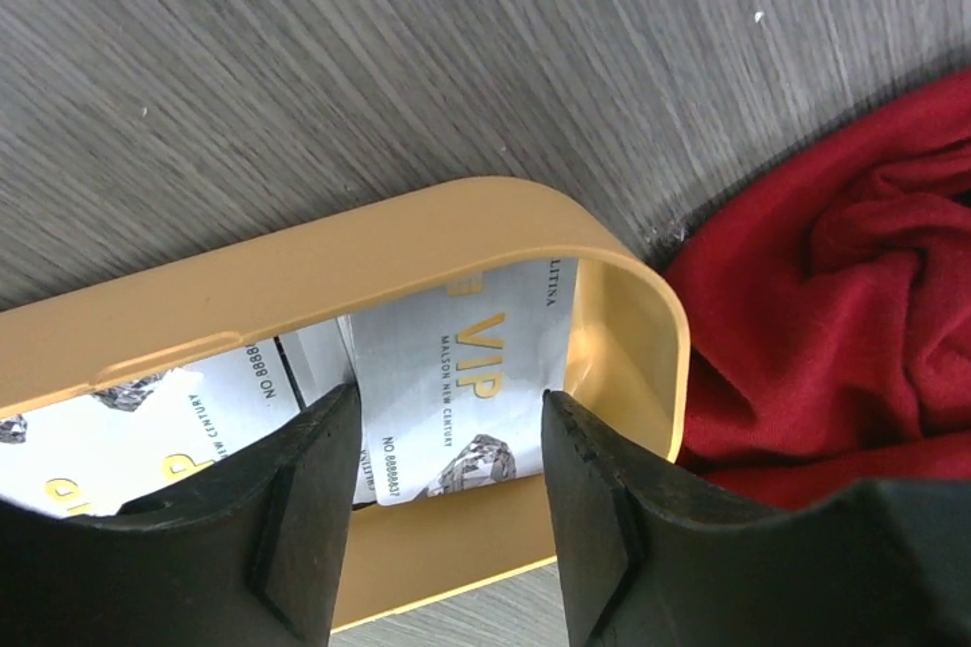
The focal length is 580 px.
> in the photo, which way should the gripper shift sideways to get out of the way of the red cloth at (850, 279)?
Left
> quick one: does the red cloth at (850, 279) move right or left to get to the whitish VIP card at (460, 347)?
Left
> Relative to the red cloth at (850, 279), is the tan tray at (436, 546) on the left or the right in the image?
Left
